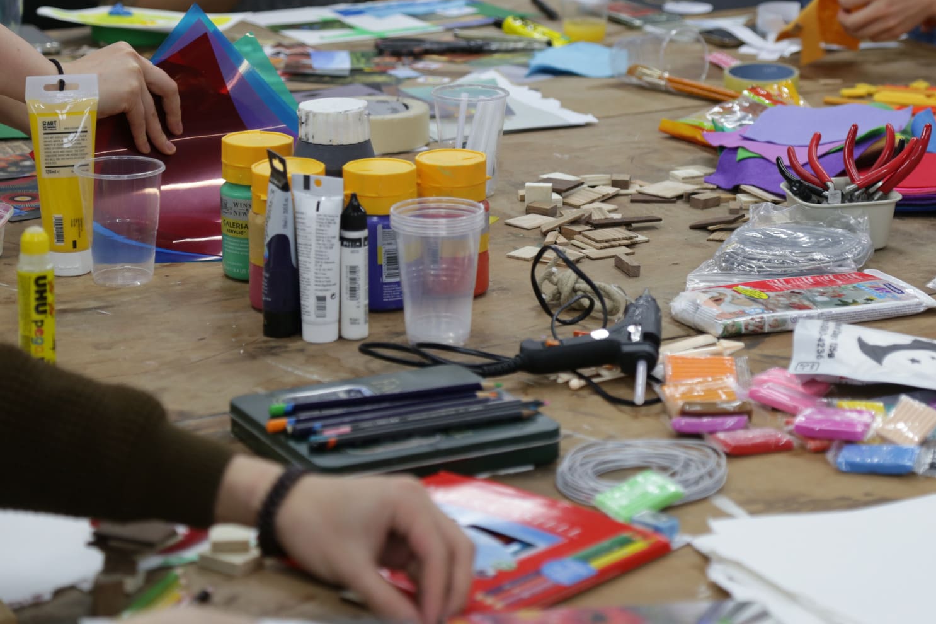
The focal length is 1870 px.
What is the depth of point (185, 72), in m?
1.625
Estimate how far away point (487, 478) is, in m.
1.196
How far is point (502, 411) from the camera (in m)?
1.219
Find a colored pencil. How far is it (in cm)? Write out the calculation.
Pixel: (421, 427)
Opposite edges: (310, 444), (535, 410)
Apparent size = sqrt((535 - 310)**2 + (444 - 410)**2) = 228 px
Actual size ~ 14.6 cm
Depth = focal length * actual size / apparent size = 1870 * 14.6 / 228 = 119.7 cm
